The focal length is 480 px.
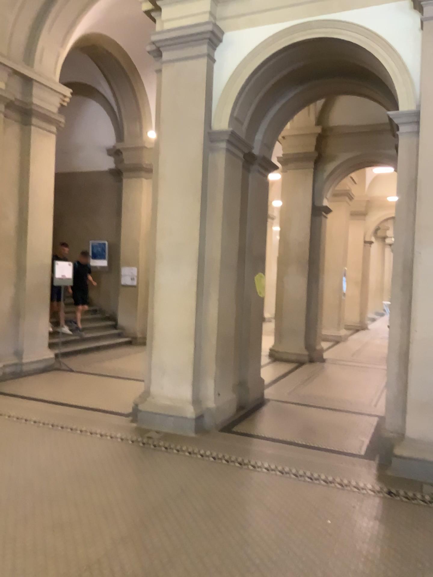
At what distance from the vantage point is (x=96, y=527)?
3.06 meters

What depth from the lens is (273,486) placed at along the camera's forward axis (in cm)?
377

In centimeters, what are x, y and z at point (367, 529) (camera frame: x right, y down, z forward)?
(100, 163, 318)

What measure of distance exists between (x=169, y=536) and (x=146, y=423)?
1.99 m

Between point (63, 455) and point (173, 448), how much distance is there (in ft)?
3.20

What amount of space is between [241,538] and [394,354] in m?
2.29

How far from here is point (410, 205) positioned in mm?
4402

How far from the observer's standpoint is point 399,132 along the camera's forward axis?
4.46 metres

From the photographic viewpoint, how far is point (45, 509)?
10.7 ft

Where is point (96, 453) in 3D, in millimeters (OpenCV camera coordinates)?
(-1046, 1508, 4266)

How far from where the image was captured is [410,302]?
437cm

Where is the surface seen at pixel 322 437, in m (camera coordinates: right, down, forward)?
(1.08, 1.57, 4.89)

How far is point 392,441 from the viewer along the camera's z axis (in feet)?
14.2

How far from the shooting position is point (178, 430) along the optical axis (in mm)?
4867

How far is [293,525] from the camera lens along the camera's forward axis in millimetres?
3199
